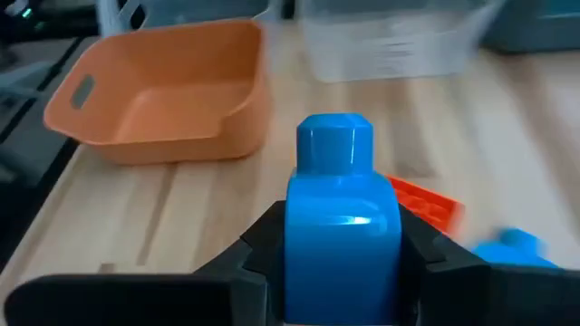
Question: Find the depth of the spot at pixel (551, 134).
Options: 277 millimeters | 445 millimeters | 172 millimeters | 107 millimeters
Answer: 277 millimeters

Question: What's the camera's distance to the blue block located at (343, 204)?
Options: 24 millimeters | 44 millimeters | 147 millimeters | 80 millimeters
Answer: 80 millimeters

Question: Estimate depth: the spot at pixel (543, 243).
Options: 224 millimeters | 107 millimeters | 51 millimeters
Answer: 224 millimeters

Question: Along the viewing direction, how far away is the spot at pixel (405, 143)?
Options: 294 millimeters | 464 millimeters | 734 millimeters
Answer: 294 millimeters

Question: Need depth of the spot at pixel (460, 117) from the camera.
Options: 302 millimeters | 1178 millimeters | 597 millimeters
Answer: 302 millimeters

Question: In terms of depth, which comes first from the camera: the spot at pixel (429, 37) or the spot at pixel (488, 254)?
Options: the spot at pixel (429, 37) | the spot at pixel (488, 254)
Answer: the spot at pixel (488, 254)

Question: The spot at pixel (551, 134) from the blue block located at (343, 204), distance?
Options: 486 millimeters | 306 millimeters | 192 millimeters
Answer: 306 millimeters

Question: how far away is the spot at pixel (246, 143) from the camera in this shot
Options: 287 millimeters | 184 millimeters
Answer: 287 millimeters

